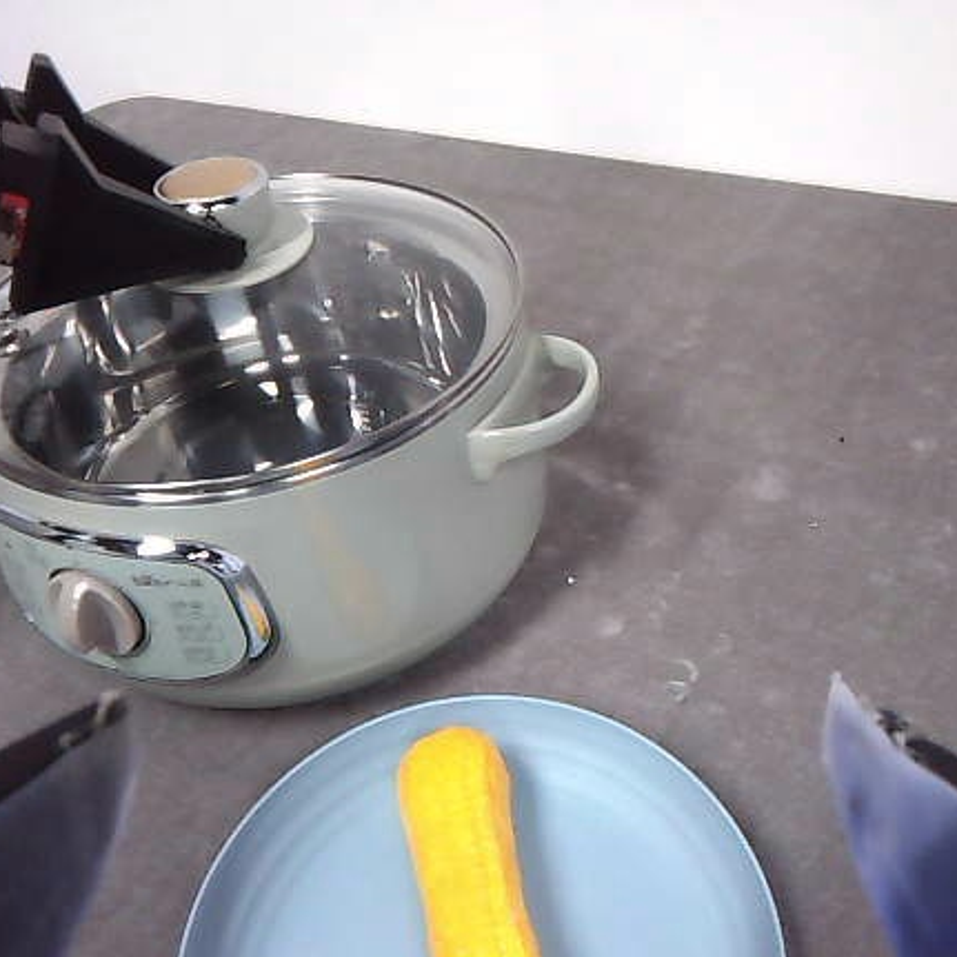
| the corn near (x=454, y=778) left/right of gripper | Left. |
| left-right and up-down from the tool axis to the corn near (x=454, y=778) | Left by 1.2 centimetres, down by 13.9 centimetres. |
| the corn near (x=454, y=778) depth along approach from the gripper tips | 18.5 centimetres. |
